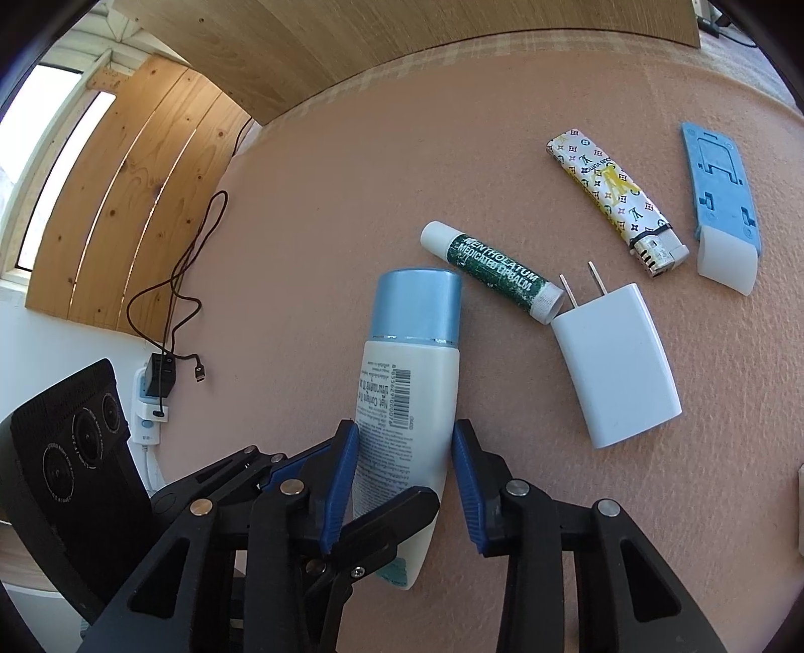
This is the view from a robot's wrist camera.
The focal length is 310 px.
After swapping the positions of the power strip and the white charger plug in an editor, which side of the white charger plug is the power strip on, right or left? Return JSON. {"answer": "right"}
Placing cropped thumbnails of the patterned lighter and the power strip side by side in their original left-to-right order, which would be at the right end, the patterned lighter or the power strip? Return JSON. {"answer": "the patterned lighter"}
Where should a highlight box go to cover the white charger plug, right or left? Return JSON. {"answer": "right"}
Which would survive longer if the image were gradually cropped from the left: the patterned lighter or the blue cap at 416,307? Return JSON. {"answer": "the patterned lighter"}
